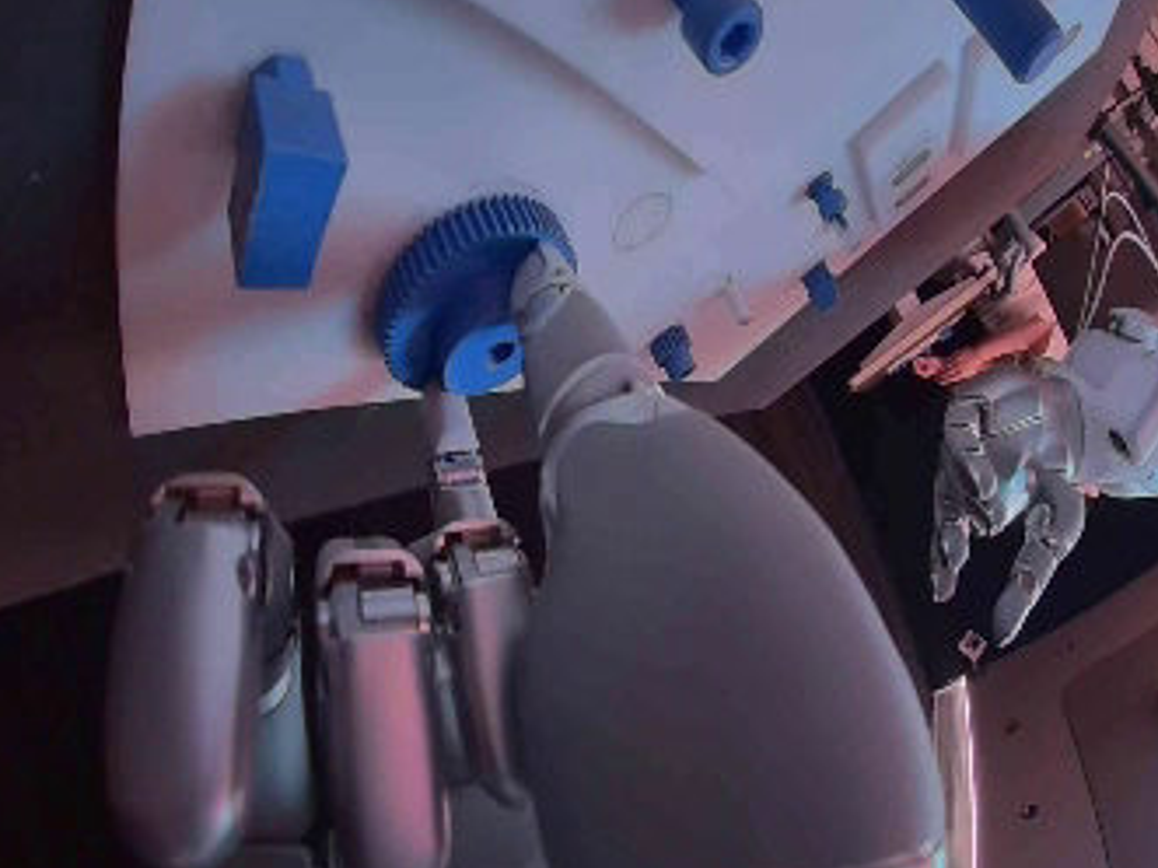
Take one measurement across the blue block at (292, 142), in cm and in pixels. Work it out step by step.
Real span: about 3.0 cm
Edge pixels: (274, 288), (303, 62)
Span in the image = sqrt((303 - 274)^2 + (288 - 62)^2) = 228 px
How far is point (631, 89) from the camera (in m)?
0.084
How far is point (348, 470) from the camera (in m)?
0.200
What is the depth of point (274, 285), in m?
0.063
